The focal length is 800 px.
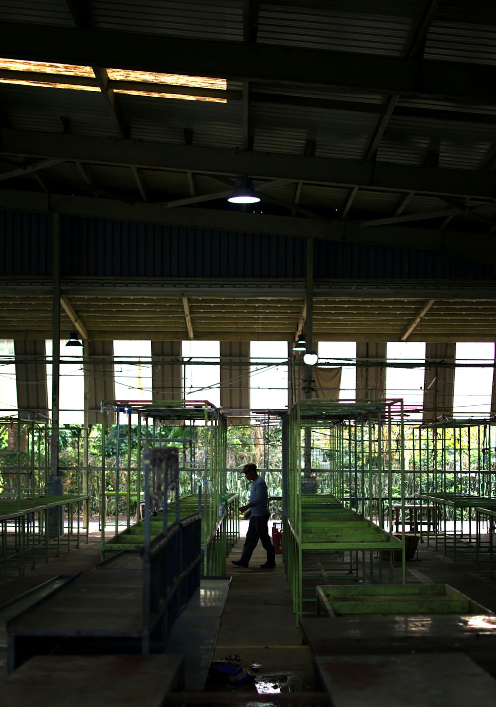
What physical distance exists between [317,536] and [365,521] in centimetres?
182

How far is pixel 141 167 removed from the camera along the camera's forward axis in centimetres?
1590

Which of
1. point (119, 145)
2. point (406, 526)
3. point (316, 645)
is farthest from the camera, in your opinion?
point (406, 526)

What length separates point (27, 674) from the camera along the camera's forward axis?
365cm

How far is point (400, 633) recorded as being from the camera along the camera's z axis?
4.89m

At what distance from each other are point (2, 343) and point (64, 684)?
21.9 metres

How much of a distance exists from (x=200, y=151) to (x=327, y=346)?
36.2 feet

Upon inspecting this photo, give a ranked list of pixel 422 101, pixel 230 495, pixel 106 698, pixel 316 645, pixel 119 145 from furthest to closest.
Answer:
1. pixel 230 495
2. pixel 119 145
3. pixel 422 101
4. pixel 316 645
5. pixel 106 698

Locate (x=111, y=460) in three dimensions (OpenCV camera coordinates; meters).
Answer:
(-4.67, 3.66, 27.34)

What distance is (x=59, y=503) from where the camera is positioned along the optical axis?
15227 millimetres

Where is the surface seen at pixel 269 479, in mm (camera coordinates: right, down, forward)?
(648, 3786, 23969)

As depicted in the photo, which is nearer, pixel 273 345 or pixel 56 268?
pixel 56 268

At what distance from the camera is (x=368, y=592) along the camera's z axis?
7098mm

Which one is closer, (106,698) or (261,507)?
(106,698)

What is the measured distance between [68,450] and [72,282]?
31.3ft

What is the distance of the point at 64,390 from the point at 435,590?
19405 millimetres

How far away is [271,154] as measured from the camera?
1415 centimetres

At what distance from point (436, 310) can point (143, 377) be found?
872cm

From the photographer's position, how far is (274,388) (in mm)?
20219

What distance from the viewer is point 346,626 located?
5133mm

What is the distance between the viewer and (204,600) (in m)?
7.05

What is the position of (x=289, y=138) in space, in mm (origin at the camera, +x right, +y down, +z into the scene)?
(747, -3835, 14211)

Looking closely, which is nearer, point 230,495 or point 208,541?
point 208,541
